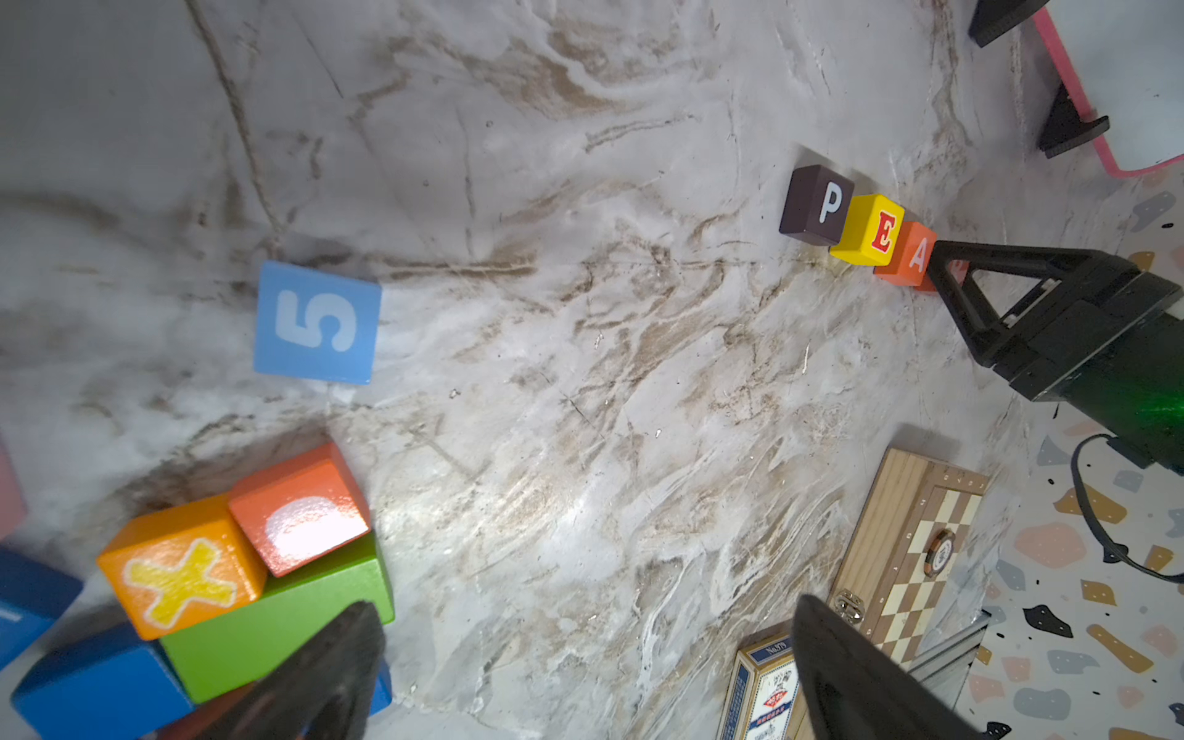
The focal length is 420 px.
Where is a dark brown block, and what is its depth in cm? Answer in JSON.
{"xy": [811, 219], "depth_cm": 20.3}
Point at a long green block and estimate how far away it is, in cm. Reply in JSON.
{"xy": [228, 651], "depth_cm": 13.0}
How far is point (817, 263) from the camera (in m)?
0.234
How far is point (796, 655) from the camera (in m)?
0.093
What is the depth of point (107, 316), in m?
0.111
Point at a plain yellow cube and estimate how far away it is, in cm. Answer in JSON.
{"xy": [865, 245], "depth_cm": 22.0}
